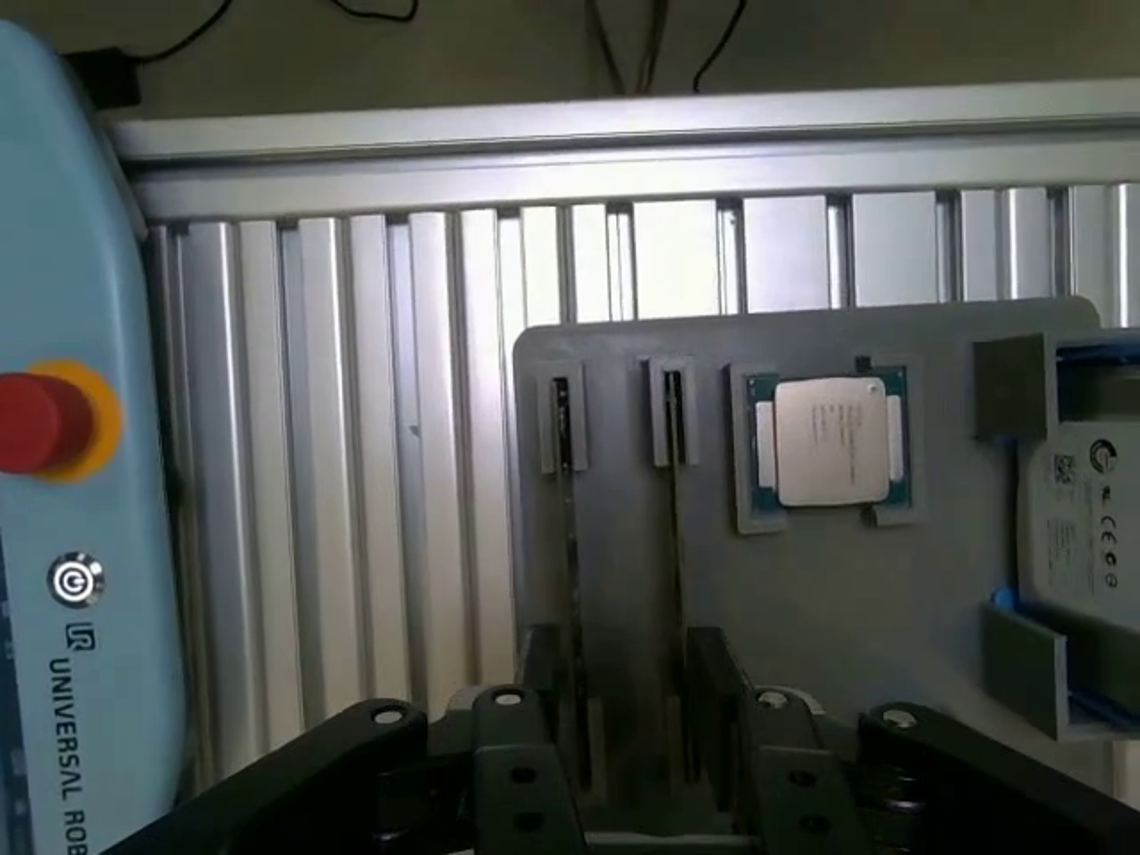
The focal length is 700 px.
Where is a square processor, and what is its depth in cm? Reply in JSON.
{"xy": [832, 419], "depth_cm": 23.1}
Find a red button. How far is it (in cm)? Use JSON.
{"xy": [45, 410], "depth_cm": 19.5}
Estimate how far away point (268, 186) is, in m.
0.253
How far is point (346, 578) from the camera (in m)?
0.258
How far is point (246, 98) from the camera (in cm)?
107.5
